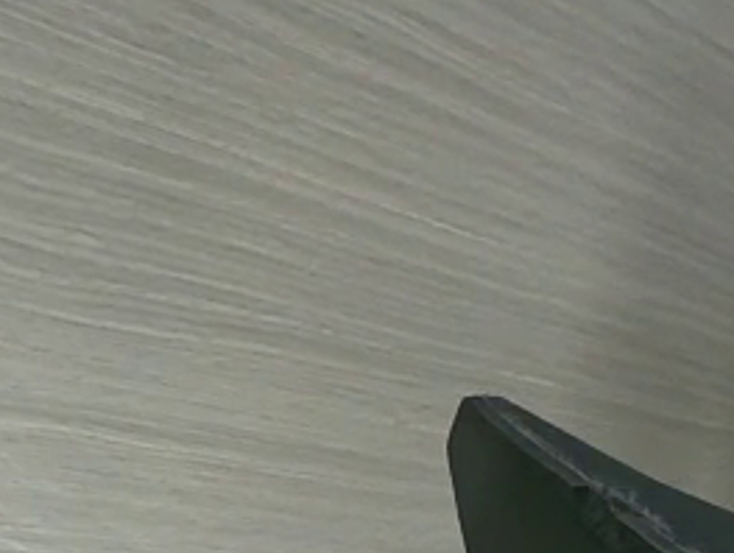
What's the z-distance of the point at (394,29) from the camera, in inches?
It's 16.9 inches away.
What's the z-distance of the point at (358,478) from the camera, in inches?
It's 17.1 inches away.
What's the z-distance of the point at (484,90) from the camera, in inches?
It's 18.3 inches away.
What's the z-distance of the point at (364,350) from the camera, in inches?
It's 16.9 inches away.
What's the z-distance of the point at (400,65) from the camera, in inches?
It's 17.0 inches away.
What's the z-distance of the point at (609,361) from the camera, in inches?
It's 21.1 inches away.
